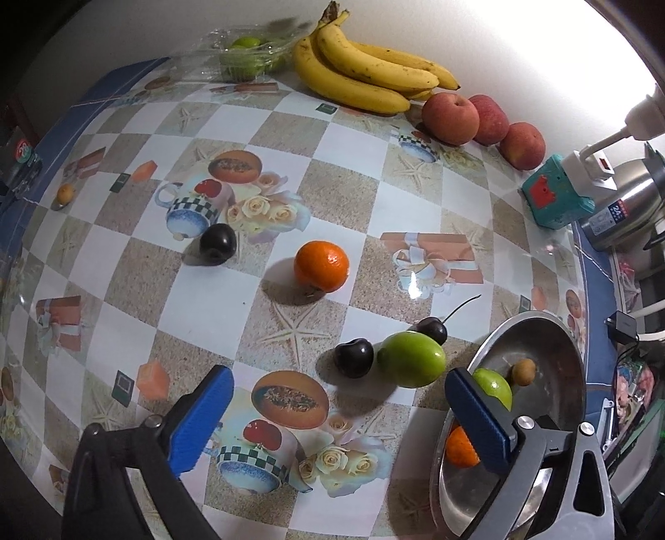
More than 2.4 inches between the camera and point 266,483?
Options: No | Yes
Yes
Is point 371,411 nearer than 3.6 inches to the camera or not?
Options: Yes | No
No
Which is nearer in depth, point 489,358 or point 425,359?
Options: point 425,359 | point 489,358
point 425,359
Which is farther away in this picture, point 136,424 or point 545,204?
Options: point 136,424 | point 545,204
point 545,204
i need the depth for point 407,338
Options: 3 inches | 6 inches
6 inches
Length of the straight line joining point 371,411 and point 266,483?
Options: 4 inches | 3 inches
4 inches
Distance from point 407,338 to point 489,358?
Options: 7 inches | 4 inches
4 inches
